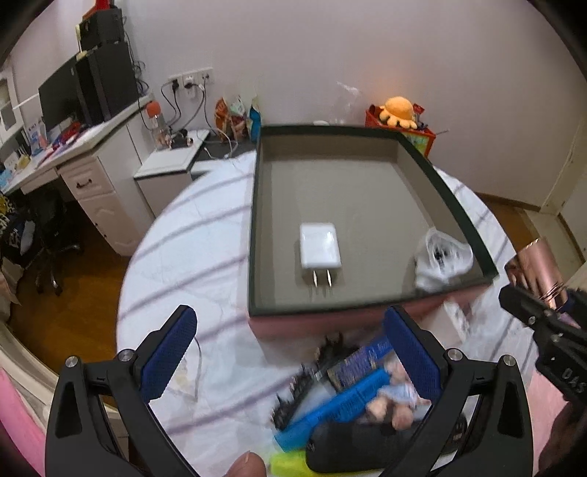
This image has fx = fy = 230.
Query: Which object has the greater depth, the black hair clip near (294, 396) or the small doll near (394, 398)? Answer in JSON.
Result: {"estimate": "black hair clip"}
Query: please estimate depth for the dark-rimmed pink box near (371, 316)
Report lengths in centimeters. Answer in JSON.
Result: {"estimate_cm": 15.4}
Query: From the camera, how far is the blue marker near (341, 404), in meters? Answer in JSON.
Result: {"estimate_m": 0.135}
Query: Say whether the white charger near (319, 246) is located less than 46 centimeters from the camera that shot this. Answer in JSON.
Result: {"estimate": true}
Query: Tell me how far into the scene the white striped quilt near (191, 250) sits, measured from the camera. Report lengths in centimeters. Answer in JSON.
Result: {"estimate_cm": 23.5}
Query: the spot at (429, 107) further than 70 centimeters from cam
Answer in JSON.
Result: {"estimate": true}
